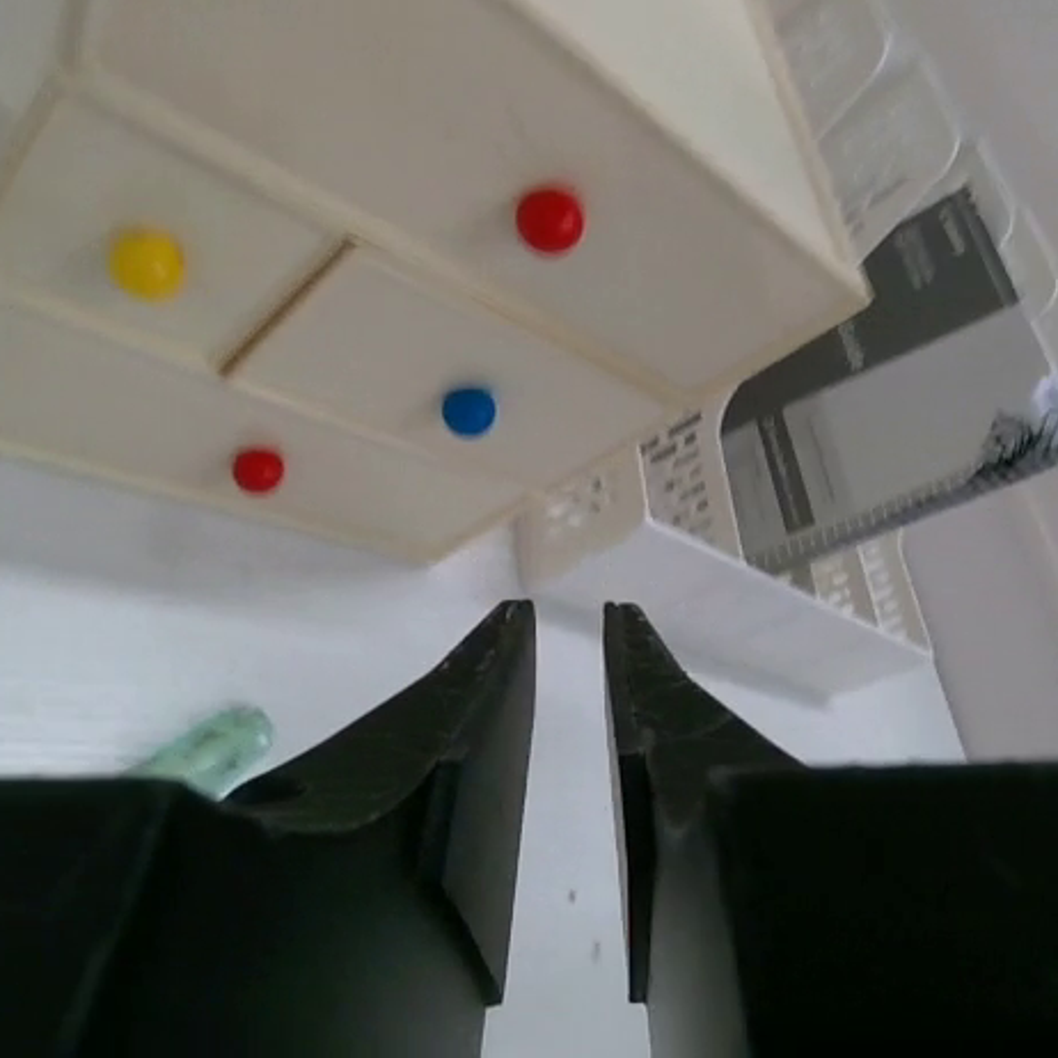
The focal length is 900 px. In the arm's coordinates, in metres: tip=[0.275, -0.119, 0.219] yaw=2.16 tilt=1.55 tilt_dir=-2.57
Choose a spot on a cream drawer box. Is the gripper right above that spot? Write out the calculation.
Cream drawer box: pixel (8, 381)
Where the gripper would land: (63, 882)
Gap right in the picture ~ -0.078 m
Gap up in the picture ~ 0.129 m
Picture right, in the arm's axes = (cos(yaw), sin(yaw)) = (cos(2.16), sin(2.16)) = (-0.556, 0.831)
Picture up, in the arm's axes = (-sin(yaw), cos(yaw)) = (-0.831, -0.556)
Move = gap right * picture right + gap up * picture up = -0.078 * (-0.556, 0.831) + 0.129 * (-0.831, -0.556) = (-0.064, -0.137) m
Goal = tip + move = (0.275, -0.119) + (-0.064, -0.137) = (0.211, -0.256) m
Length of the move = sqrt((-0.064)**2 + (-0.137)**2) = 0.151 m
Lined up (within 0.02 m)? 0.151 >= 0.02, so no
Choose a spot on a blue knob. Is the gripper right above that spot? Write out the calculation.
Blue knob: pixel (470, 411)
Where the gripper would land: (63, 882)
Gap right in the picture ~ 0.044 m
Gap up in the picture ~ 0.145 m
Picture right, in the arm's axes = (cos(yaw), sin(yaw)) = (cos(2.16), sin(2.16)) = (-0.556, 0.831)
Picture up, in the arm's axes = (-sin(yaw), cos(yaw)) = (-0.831, -0.556)
Move = gap right * picture right + gap up * picture up = 0.044 * (-0.556, 0.831) + 0.145 * (-0.831, -0.556) = (-0.145, -0.044) m
Goal = tip + move = (0.275, -0.119) + (-0.145, -0.044) = (0.130, -0.163) m
Length of the move = sqrt((-0.145)**2 + (-0.044)**2) = 0.152 m
Lined up (within 0.02 m)? 0.152 >= 0.02, so no
